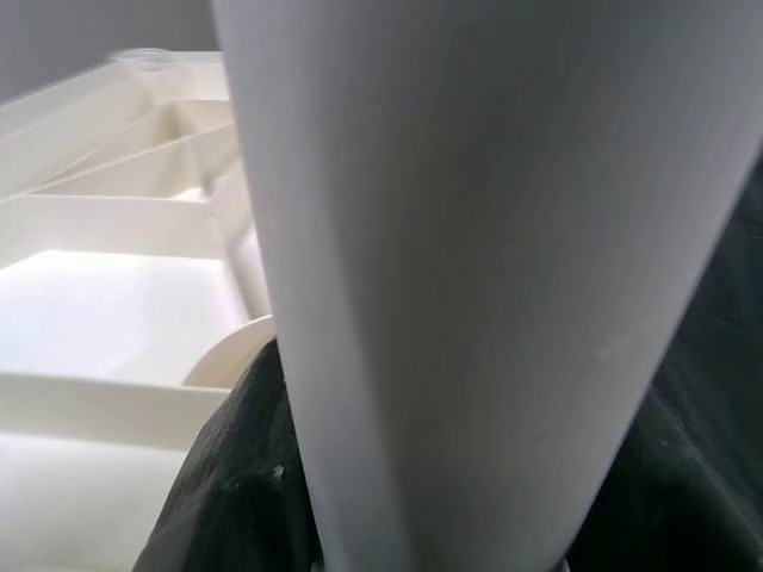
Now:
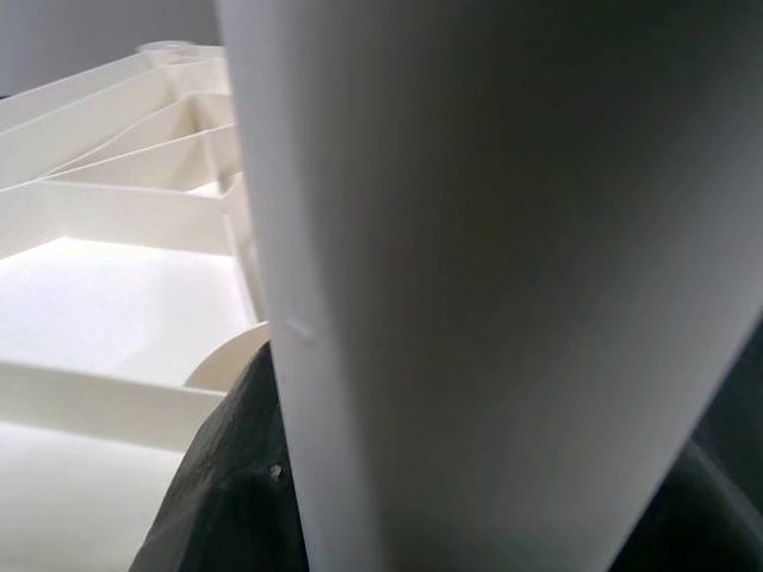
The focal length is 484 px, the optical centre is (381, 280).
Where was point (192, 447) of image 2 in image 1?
on the gripper
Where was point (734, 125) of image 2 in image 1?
out of view
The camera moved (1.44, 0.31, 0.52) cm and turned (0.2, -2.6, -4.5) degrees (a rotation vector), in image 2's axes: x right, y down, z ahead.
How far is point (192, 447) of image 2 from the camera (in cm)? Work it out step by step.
Match in image 1: it moves with the camera, so can't triangulate
Estimated depth ≈ 6.6 cm
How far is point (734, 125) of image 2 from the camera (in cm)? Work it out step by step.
Match in image 1: out of view, so can't triangulate
Estimated depth ≈ 4.5 cm
